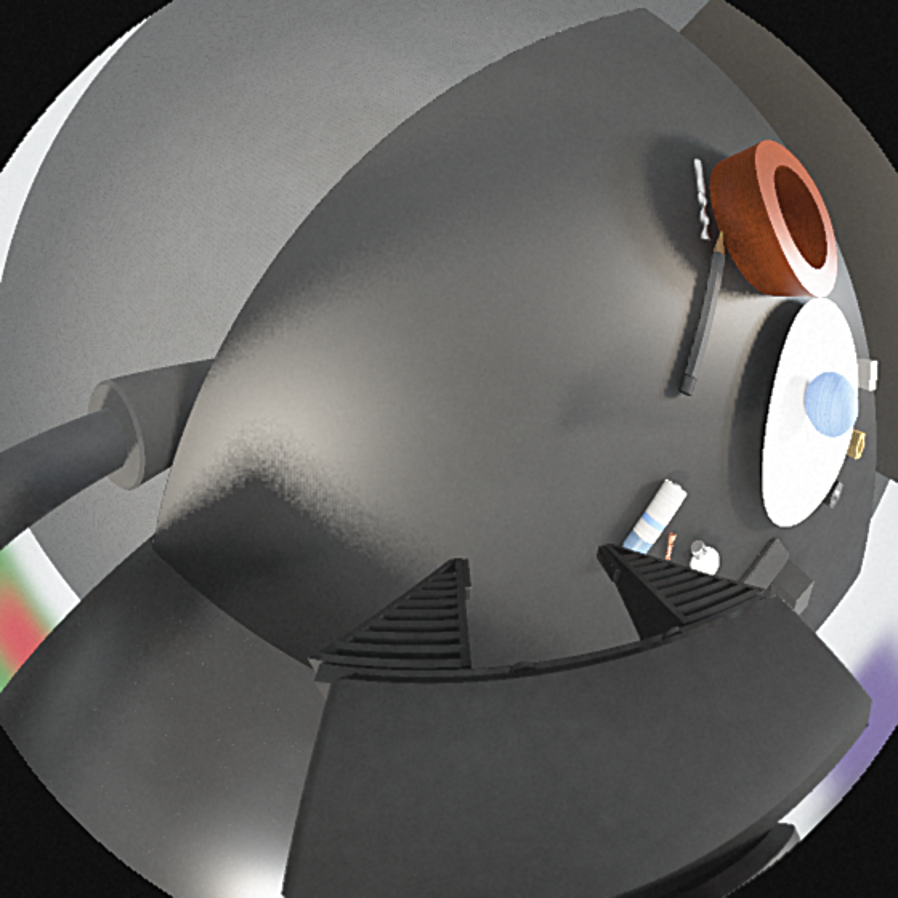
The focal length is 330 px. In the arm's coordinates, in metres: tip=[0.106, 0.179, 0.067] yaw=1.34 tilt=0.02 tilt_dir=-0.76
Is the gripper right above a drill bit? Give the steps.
Drill bit: at (701, 198)
Spot straight below the gripper: (501, 471)
Offset right in the image ~ 0.142 m
Offset up in the image ~ 0.182 m
Image right, in the arm's axes = (cos(yaw), sin(yaw)) = (cos(1.34), sin(1.34)) = (0.229, 0.973)
Image up, in the arm's axes = (-sin(yaw), cos(yaw)) = (-0.973, 0.229)
Move = offset right * image right + offset up * image up = 0.142 * (0.229, 0.973) + 0.182 * (-0.973, 0.229) = (-0.145, 0.180) m
Goal = tip + move = (0.106, 0.179) + (-0.145, 0.180) = (-0.039, 0.359) m
Distance to move = sqrt((-0.145)**2 + 0.180**2) = 0.231 m
Lined up (within 0.02 m)? 0.231 >= 0.02, so no
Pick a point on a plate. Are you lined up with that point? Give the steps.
Plate: at (794, 432)
Spot straight below the gripper: (501, 471)
Offset right in the image ~ 0.277 m
Offset up in the image ~ 0.019 m
Image right, in the arm's axes = (cos(yaw), sin(yaw)) = (cos(1.34), sin(1.34)) = (0.229, 0.973)
Image up, in the arm's axes = (-sin(yaw), cos(yaw)) = (-0.973, 0.229)
Move = offset right * image right + offset up * image up = 0.277 * (0.229, 0.973) + 0.019 * (-0.973, 0.229) = (0.045, 0.274) m
Goal = tip + move = (0.106, 0.179) + (0.045, 0.274) = (0.151, 0.453) m
Distance to move = sqrt(0.045**2 + 0.274**2) = 0.278 m
Lined up (within 0.02 m)? 0.278 >= 0.02, so no
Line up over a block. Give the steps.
Block: at (788, 584)
Spot straight below the gripper: (501, 471)
Offset right in the image ~ 0.362 m
Offset up in the image ~ -0.162 m
Image right, in the arm's axes = (cos(yaw), sin(yaw)) = (cos(1.34), sin(1.34)) = (0.229, 0.973)
Image up, in the arm's axes = (-sin(yaw), cos(yaw)) = (-0.973, 0.229)
Move = offset right * image right + offset up * image up = 0.362 * (0.229, 0.973) + (-0.162) * (-0.973, 0.229) = (0.241, 0.315) m
Goal = tip + move = (0.106, 0.179) + (0.241, 0.315) = (0.347, 0.494) m
Distance to move = sqrt(0.241**2 + 0.315**2) = 0.397 m
Lined up before moving (within 0.02 m)? 0.397 >= 0.02, so no
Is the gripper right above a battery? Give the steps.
Battery: at (655, 517)
Spot straight below the gripper: (501, 471)
Offset right in the image ~ 0.102 m
Offset up in the image ~ -0.032 m
Image right, in the arm's axes = (cos(yaw), sin(yaw)) = (cos(1.34), sin(1.34)) = (0.229, 0.973)
Image up, in the arm's axes = (-sin(yaw), cos(yaw)) = (-0.973, 0.229)
Move = offset right * image right + offset up * image up = 0.102 * (0.229, 0.973) + (-0.032) * (-0.973, 0.229) = (0.054, 0.092) m
Goal = tip + move = (0.106, 0.179) + (0.054, 0.092) = (0.160, 0.271) m
Distance to move = sqrt(0.054**2 + 0.092**2) = 0.107 m
Lined up (within 0.02 m)? 0.107 >= 0.02, so no
